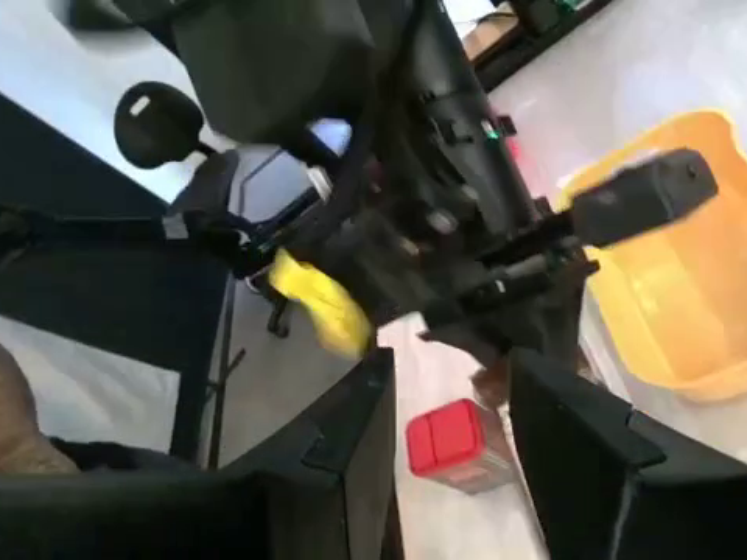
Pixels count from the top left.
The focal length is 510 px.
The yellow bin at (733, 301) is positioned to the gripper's right.
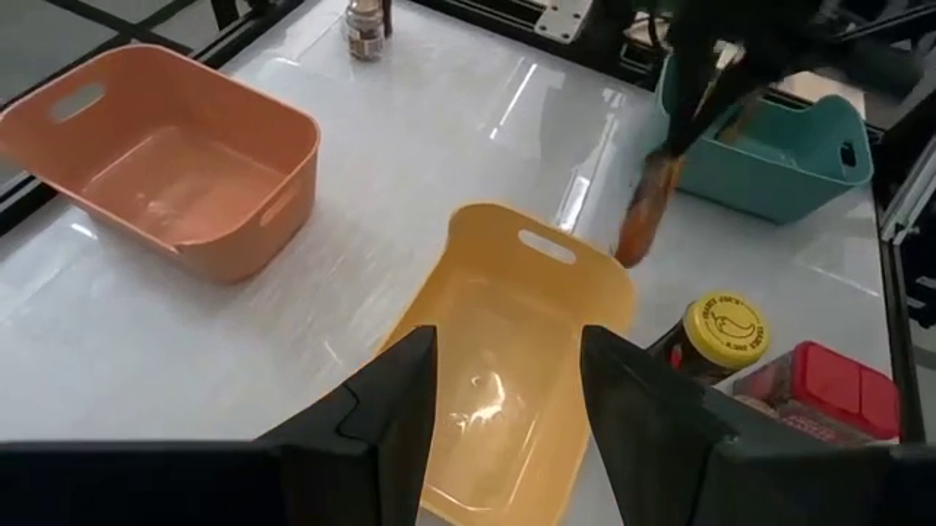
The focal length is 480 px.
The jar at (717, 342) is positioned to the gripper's right.
